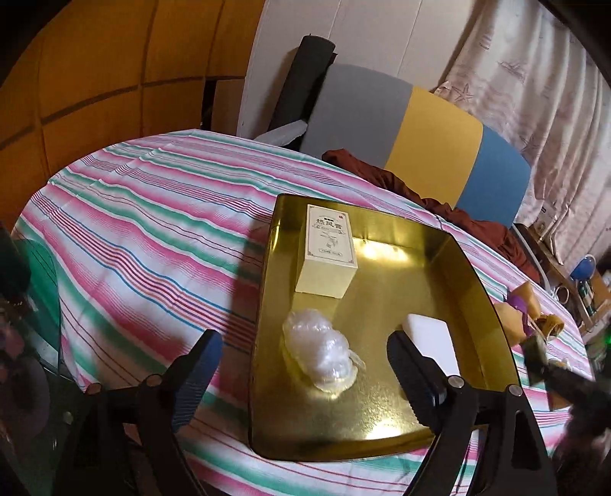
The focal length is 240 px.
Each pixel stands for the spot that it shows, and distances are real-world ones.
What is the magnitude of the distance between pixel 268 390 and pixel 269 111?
140.7 cm

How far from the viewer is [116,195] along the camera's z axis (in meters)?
0.29

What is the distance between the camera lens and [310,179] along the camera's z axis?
0.44 m

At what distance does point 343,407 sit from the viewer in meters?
0.17

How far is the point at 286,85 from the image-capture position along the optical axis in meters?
0.89

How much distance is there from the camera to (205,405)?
5.78 inches

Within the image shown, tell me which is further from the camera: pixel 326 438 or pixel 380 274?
pixel 380 274

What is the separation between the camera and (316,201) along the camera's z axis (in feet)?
0.96

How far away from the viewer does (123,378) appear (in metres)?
0.14

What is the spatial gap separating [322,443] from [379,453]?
0.152 feet

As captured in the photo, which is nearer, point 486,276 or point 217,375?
point 217,375

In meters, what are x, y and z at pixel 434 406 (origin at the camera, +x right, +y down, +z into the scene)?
(0.045, 0.048, 0.061)

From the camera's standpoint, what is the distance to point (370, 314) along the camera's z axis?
244 millimetres

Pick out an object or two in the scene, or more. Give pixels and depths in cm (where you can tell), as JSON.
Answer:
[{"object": "gold tray", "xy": [480, 290], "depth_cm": 24.4}, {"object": "white block", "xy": [432, 336], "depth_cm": 20.9}, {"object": "crumpled clear plastic bag", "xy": [325, 350]}, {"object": "cream box", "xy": [328, 252], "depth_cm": 22.2}]

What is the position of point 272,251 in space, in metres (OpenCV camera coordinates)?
(-0.036, -0.018, 0.279)

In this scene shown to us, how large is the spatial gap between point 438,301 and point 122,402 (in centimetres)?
34.0

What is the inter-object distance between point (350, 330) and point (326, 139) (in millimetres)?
926

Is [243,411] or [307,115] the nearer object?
[243,411]
